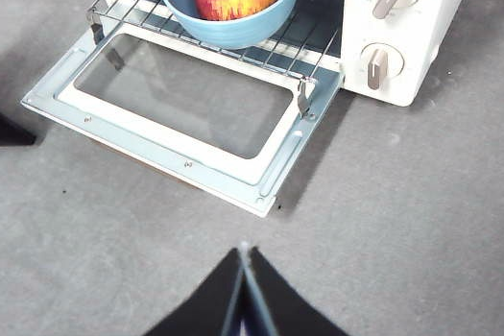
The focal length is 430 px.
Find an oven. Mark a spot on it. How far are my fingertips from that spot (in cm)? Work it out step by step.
Where the fingertips would meet: pixel (245, 257), depth ≈ 13.4 cm
Oven: pixel (220, 118), depth ≈ 46.1 cm
Forward = object depth − fingertip depth = 46.1 − 13.4 = 32.7 cm
Right of the fingertips ≈ -2.7 cm
Down from the fingertips ≈ -8.6 cm
Straight-line distance = √(forward² + right² + down²) = √(32.7² + (-2.7)² + (-8.6)²) = 33.9 cm
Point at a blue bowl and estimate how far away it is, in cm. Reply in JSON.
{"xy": [236, 34], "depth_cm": 34.1}
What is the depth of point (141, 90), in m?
0.49
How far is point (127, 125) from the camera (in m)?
0.42
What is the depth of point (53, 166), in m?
0.46
